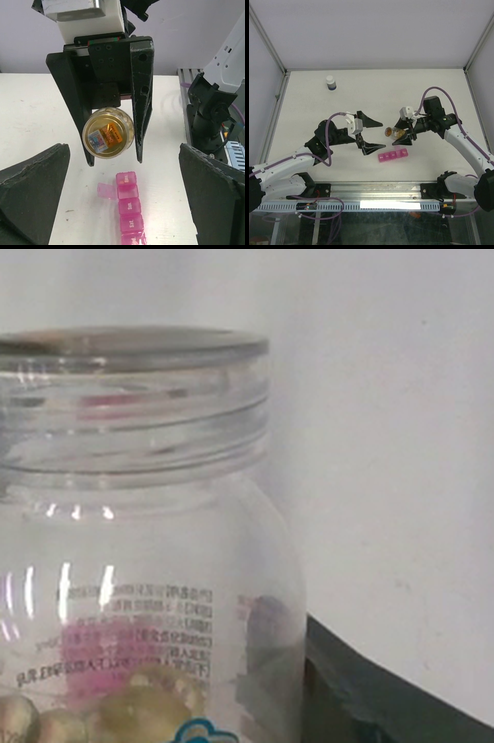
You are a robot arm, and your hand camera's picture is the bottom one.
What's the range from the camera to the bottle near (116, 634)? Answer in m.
Roughly 0.087 m.
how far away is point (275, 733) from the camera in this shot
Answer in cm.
Approximately 10.1 cm.
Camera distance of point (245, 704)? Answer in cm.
The depth is 9.5 cm.
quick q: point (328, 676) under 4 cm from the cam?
nope
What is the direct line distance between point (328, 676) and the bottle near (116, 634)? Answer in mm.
Looks like 31 mm.
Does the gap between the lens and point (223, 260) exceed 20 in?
nope
